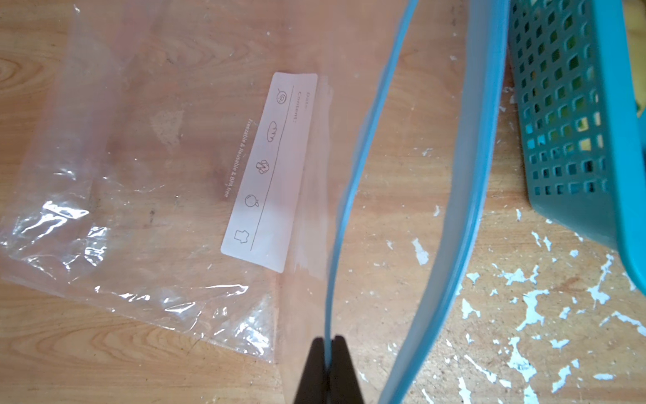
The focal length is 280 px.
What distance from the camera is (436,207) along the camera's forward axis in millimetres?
222

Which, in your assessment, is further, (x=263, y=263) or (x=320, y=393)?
(x=263, y=263)

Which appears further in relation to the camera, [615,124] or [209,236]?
[209,236]

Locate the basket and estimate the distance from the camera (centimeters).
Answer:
[568,125], 16.0 centimeters

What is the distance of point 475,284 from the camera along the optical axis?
22.2 cm

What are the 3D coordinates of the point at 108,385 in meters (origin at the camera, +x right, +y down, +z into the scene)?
(-0.166, 0.132, 0.223)

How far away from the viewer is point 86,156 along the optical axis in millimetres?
226

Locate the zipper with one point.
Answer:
(356, 177)

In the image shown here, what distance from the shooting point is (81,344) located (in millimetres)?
224

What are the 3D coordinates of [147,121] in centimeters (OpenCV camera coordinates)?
(-14.2, -6.1, 22.6)

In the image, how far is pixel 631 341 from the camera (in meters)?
0.22

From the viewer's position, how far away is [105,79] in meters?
0.23

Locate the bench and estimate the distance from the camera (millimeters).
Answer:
(6, 383), 224 millimeters

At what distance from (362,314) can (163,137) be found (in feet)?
0.68

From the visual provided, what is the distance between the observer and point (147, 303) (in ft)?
0.73

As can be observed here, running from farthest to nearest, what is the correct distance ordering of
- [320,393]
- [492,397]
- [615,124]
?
[492,397]
[615,124]
[320,393]

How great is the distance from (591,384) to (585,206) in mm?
158

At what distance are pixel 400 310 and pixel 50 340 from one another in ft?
0.90

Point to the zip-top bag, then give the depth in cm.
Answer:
(162, 146), 22.5 cm

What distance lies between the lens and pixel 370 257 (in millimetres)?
223
